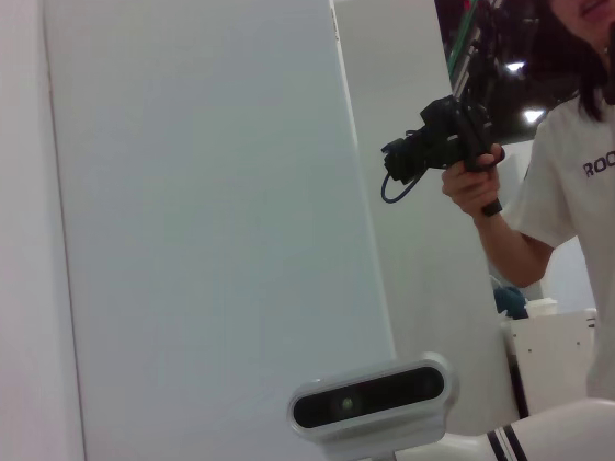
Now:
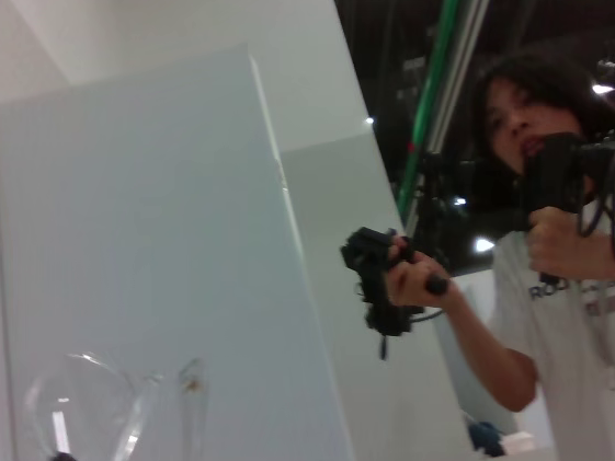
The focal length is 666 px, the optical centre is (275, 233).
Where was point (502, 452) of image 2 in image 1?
[525, 315]
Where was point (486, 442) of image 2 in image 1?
[510, 306]
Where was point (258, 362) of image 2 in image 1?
[301, 215]
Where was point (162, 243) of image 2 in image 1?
[212, 93]
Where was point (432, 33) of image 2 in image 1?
out of view
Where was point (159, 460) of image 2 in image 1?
[205, 298]
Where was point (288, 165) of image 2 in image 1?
[338, 18]
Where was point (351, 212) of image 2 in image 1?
[399, 72]
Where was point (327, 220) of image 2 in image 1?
[373, 79]
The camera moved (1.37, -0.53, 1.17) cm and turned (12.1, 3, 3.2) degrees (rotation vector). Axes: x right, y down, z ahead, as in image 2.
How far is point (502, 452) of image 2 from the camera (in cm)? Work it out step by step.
In image 1: (525, 315)
Lens distortion: small
Corrected for the turn = (525, 315) rotated by (-12.1, -3, -3.2) degrees = (505, 447)
Disparity in y = 447 - 452 = -5 px, too small to triangulate
Depth: about 184.7 cm
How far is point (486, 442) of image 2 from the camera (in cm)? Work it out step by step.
In image 1: (510, 306)
Lens distortion: small
Corrected for the turn = (510, 306) rotated by (-12.1, -3, -3.2) degrees = (489, 438)
Disparity in y = 438 - 442 = -4 px, too small to triangulate
Depth: about 194.6 cm
